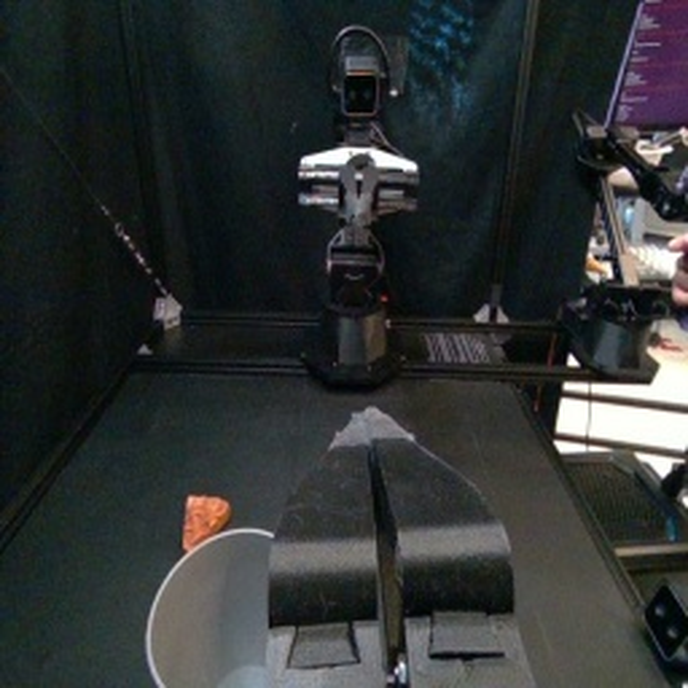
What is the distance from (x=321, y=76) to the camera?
0.932 meters

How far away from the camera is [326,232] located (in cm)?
103.4
